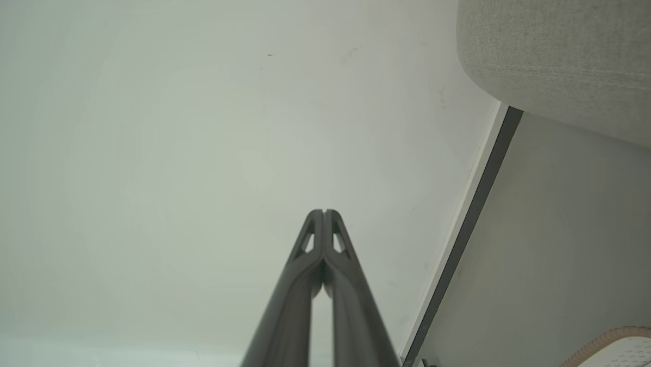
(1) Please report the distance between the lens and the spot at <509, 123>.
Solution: 0.623 m
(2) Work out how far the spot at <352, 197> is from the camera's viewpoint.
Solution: 0.691 m
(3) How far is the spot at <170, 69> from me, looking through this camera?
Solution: 0.565 m
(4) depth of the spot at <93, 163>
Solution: 0.637 m
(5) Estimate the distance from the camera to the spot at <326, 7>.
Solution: 0.530 m
